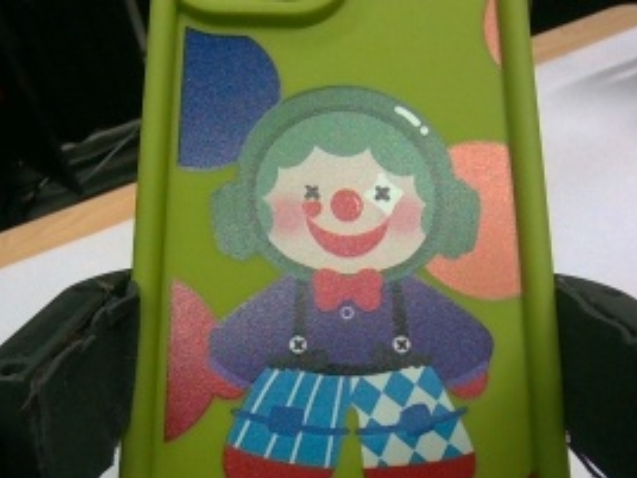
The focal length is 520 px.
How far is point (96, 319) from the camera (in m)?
0.07
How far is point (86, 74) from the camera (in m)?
1.93
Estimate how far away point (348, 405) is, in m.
0.08
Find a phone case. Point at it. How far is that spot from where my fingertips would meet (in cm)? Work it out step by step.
Where the fingertips would meet: at (334, 320), depth ≈ 11.4 cm
Phone case: at (348, 438), depth ≈ 8.0 cm
Ahead = object depth − fingertip depth = 8.0 − 11.4 = -3.4 cm
Right of the fingertips ≈ -0.1 cm
Down from the fingertips ≈ 1.6 cm
Straight-line distance = √(ahead² + right² + down²) = √((-3.4)² + (-0.1)² + 1.6²) = 3.8 cm
